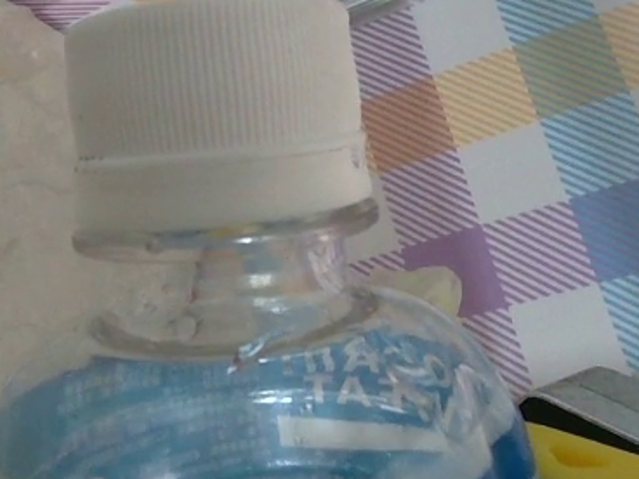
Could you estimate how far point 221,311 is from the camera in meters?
0.076

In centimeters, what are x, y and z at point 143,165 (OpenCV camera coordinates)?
(-2.0, -0.8, 7.5)

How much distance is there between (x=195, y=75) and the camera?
7.4 centimetres

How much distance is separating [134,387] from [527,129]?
0.718 meters

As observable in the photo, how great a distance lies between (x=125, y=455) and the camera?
62 mm

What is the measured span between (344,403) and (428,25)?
0.763 m

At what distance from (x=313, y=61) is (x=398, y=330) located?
0.033 meters

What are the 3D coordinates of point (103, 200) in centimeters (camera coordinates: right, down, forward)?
(-2.5, -0.5, 7.8)

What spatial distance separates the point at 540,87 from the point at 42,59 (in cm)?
51.1

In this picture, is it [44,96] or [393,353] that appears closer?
[393,353]

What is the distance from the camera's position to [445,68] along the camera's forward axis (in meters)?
0.765

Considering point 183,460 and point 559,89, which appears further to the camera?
point 559,89

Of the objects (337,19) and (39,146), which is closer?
(337,19)

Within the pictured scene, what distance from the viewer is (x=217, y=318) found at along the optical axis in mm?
75

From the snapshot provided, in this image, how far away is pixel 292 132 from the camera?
0.077m

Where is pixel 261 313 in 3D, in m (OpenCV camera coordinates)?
(-0.007, 0.008, 0.076)

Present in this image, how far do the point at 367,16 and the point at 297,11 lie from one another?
75.2cm

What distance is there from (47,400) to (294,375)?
2.6 centimetres

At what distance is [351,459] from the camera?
63mm

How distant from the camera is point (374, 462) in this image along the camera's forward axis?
63 millimetres

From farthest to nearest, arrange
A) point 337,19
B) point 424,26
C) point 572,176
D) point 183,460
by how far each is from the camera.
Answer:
point 424,26 → point 572,176 → point 337,19 → point 183,460

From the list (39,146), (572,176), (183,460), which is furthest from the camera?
(572,176)

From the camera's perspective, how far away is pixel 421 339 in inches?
3.15
